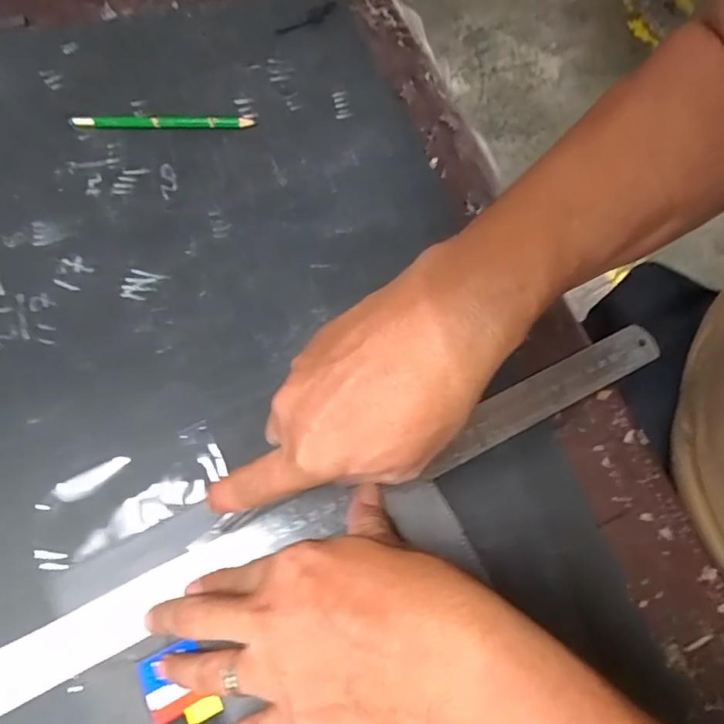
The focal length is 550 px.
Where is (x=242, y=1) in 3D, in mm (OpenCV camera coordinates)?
(-109, -330, 508)

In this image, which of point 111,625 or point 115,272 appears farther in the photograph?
point 115,272

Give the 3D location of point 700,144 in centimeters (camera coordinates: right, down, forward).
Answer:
(16.3, -10.4, 26.6)

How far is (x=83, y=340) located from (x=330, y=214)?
190mm

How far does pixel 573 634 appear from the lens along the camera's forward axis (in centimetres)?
31.1

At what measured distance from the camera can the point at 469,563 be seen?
0.316m

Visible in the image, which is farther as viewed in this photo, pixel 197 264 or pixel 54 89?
pixel 54 89

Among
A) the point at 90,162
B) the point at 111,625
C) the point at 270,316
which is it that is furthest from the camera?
the point at 90,162

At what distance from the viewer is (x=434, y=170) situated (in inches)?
17.19

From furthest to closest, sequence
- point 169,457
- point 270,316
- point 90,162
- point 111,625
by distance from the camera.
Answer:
point 90,162 > point 270,316 > point 169,457 > point 111,625

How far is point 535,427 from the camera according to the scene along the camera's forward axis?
35.7 cm

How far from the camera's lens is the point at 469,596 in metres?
0.215

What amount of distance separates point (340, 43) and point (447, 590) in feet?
1.495

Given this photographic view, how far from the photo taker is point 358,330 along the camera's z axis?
24.4 cm

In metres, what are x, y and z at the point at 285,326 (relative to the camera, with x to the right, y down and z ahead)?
(-0.051, -0.024, 0.371)

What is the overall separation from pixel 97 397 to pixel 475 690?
0.275 metres

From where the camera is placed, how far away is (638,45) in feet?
5.599

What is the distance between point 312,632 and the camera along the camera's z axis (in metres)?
0.227

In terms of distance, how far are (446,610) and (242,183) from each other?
12.84 inches

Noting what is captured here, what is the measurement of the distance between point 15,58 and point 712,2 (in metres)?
0.502

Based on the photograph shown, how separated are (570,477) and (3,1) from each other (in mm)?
607

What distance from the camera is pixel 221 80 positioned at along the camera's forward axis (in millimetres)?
457

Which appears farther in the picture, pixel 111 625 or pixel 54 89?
pixel 54 89
